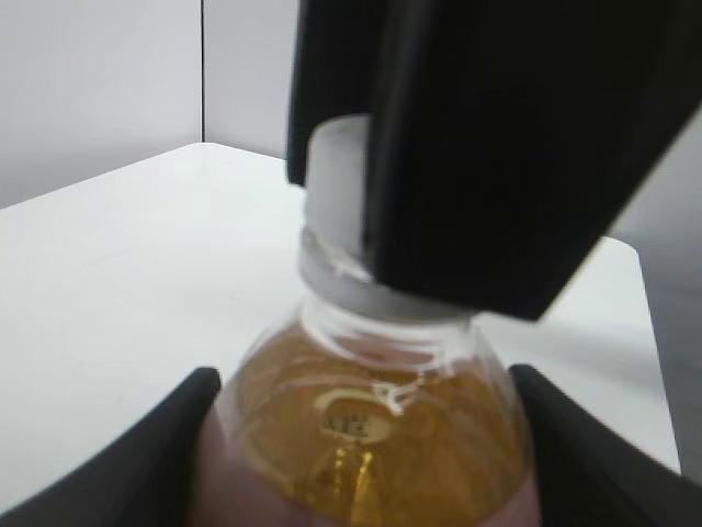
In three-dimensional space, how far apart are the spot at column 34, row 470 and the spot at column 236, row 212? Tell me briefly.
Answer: Close to 322 mm.
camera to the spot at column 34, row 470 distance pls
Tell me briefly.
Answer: Looks like 262 mm.
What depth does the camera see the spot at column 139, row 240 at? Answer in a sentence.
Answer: It's roughly 475 mm from the lens.
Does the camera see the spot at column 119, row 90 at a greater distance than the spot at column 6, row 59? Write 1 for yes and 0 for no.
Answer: 1
